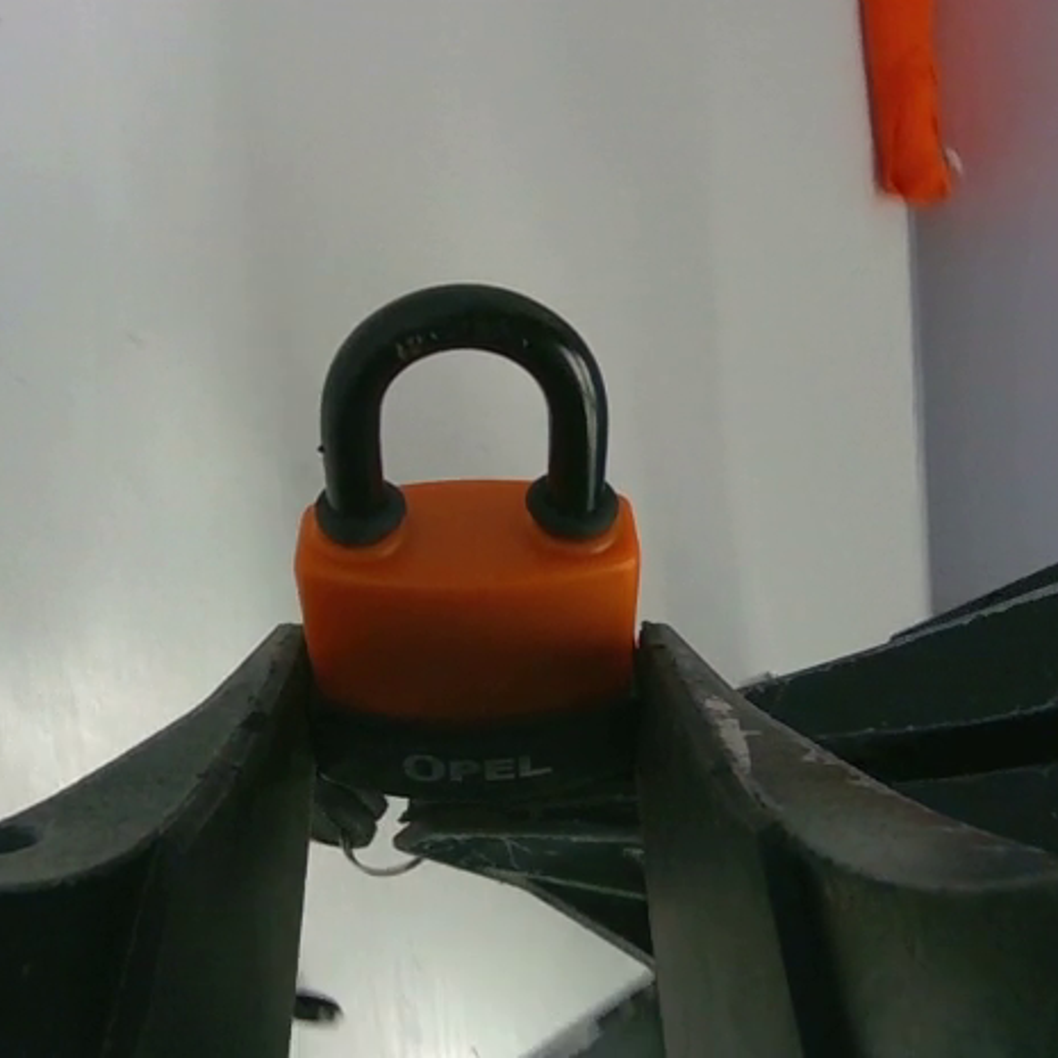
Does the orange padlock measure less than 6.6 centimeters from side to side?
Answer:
yes
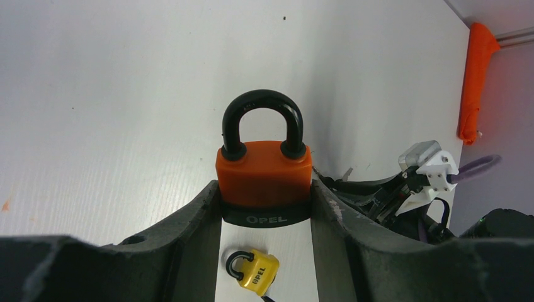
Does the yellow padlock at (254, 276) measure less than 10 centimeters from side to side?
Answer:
yes
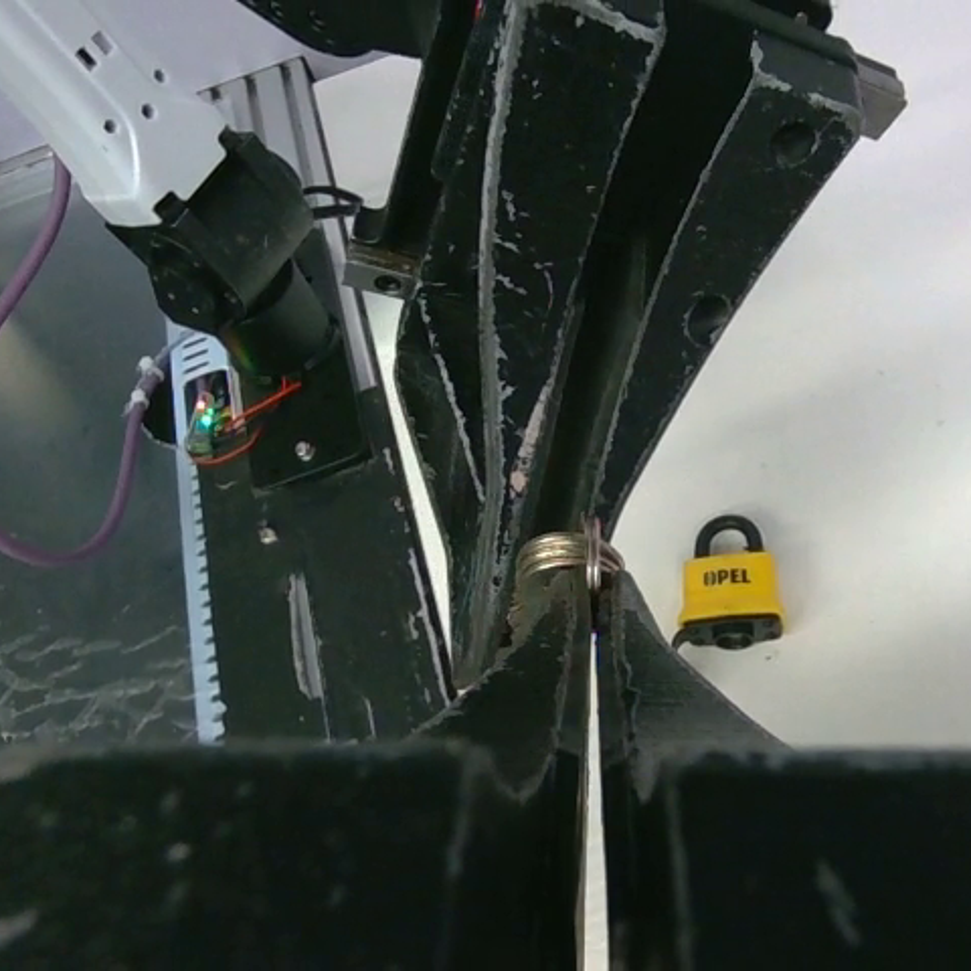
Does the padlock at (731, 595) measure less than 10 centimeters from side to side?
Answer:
yes
